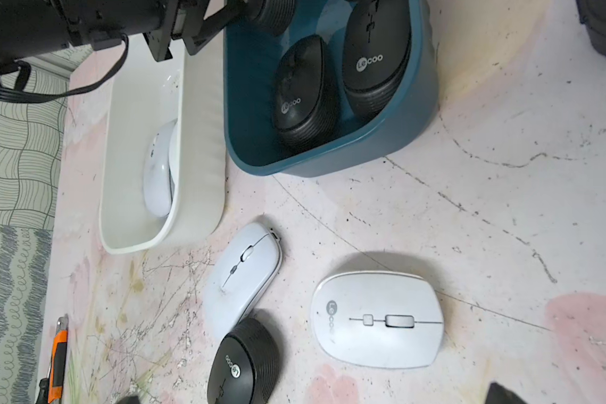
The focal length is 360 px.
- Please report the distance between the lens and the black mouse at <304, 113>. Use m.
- Approximately 0.280m
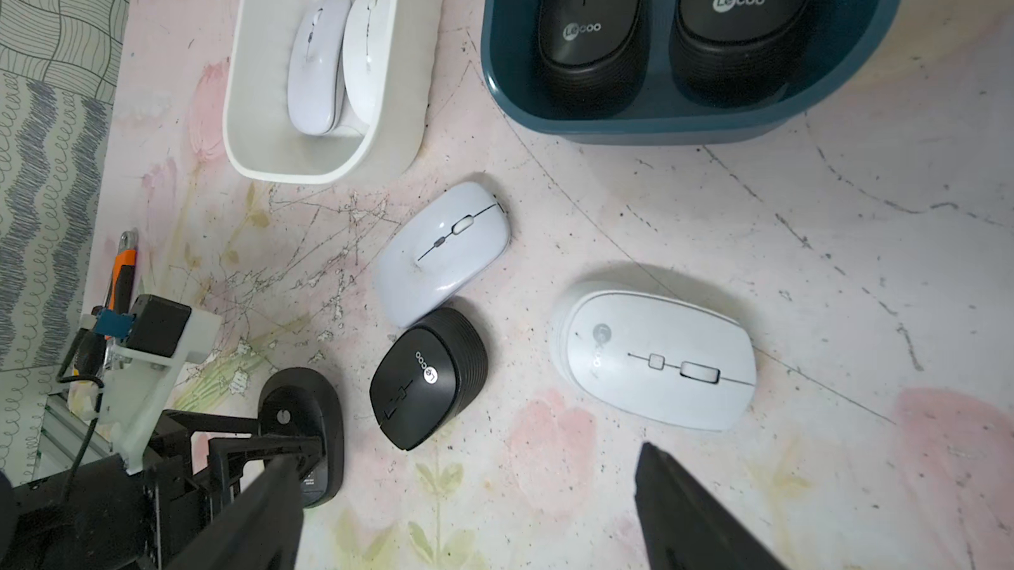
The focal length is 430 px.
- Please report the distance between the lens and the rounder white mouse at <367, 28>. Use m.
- Approximately 0.313m
